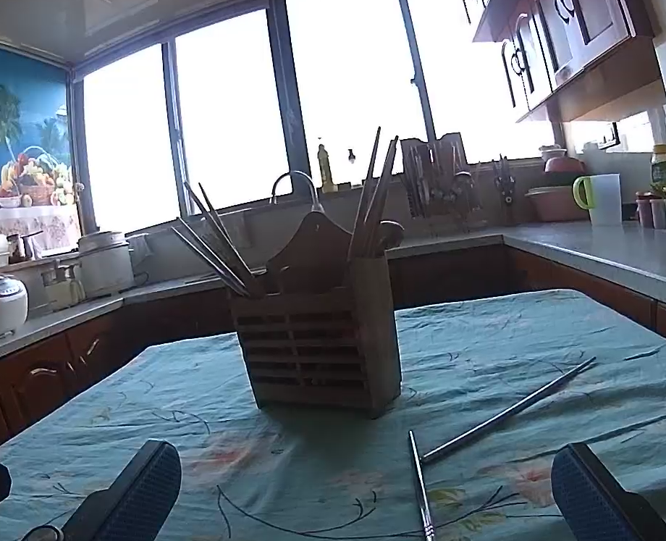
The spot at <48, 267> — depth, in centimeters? 178.0 cm
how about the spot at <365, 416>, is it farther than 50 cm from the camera no
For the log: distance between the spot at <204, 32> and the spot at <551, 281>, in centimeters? 226.0 cm
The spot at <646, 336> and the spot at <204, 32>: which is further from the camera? the spot at <204, 32>
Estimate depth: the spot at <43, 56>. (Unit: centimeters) 201.2 cm
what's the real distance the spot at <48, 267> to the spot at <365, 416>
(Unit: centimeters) 196.3 cm
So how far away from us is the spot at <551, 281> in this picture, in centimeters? 91.7 cm
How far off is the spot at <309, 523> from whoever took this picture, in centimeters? 23.7 cm
